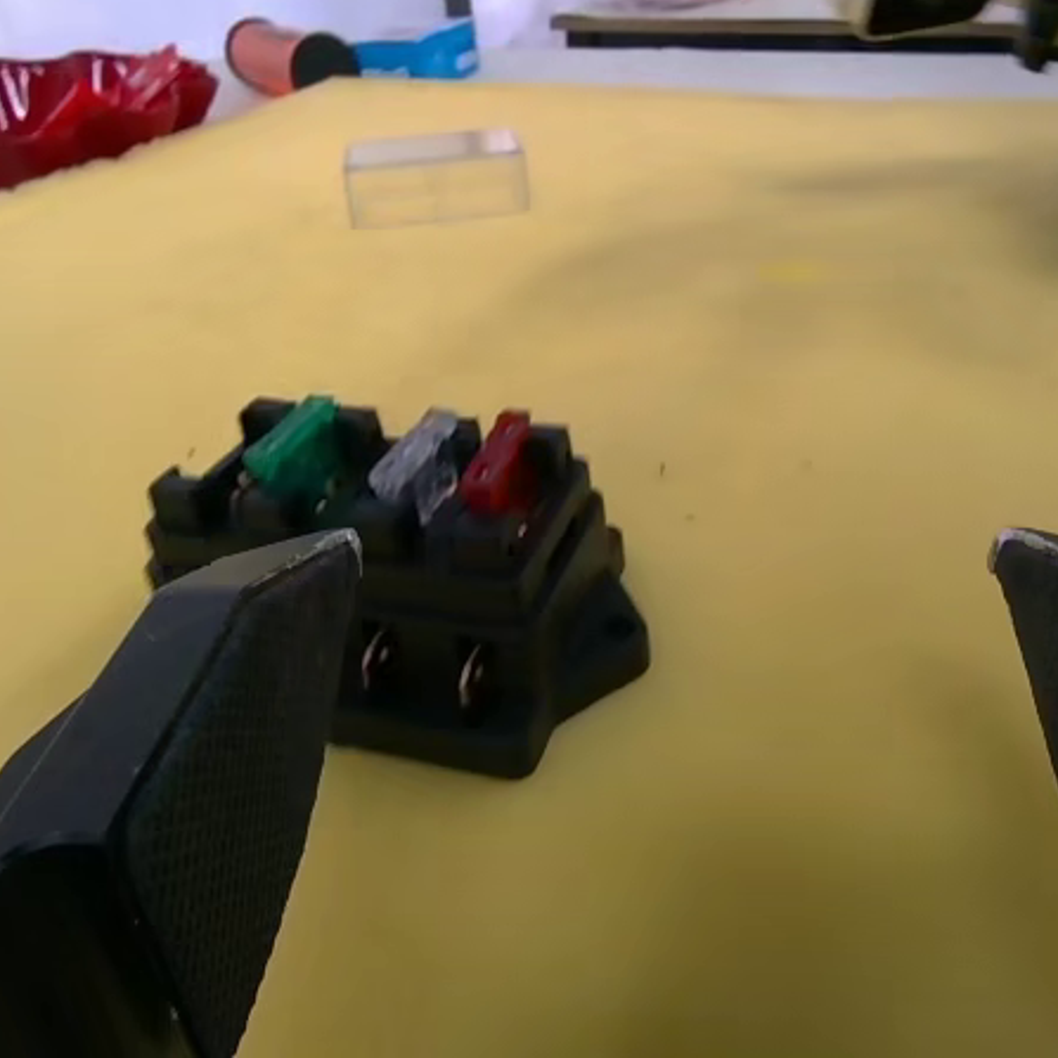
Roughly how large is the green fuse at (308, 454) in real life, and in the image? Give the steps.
Physical span ≈ 1.2 cm
Edge pixels: (279, 425), (334, 480)
Span in pixels = √((334 - 279)² + (480 - 425)²) = 78 px
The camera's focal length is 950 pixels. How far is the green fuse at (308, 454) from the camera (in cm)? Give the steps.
Distance from the camera = focal length · physical span / span in pixels = 950 · 1.2 / 78 = 14.6 cm
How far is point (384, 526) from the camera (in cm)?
12.8
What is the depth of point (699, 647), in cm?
14.4
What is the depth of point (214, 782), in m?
0.066
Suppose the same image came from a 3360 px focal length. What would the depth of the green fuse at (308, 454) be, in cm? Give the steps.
Distance from the camera = focal length · physical span / span in pixels = 3360 · 1.2 / 78 = 51.7 cm
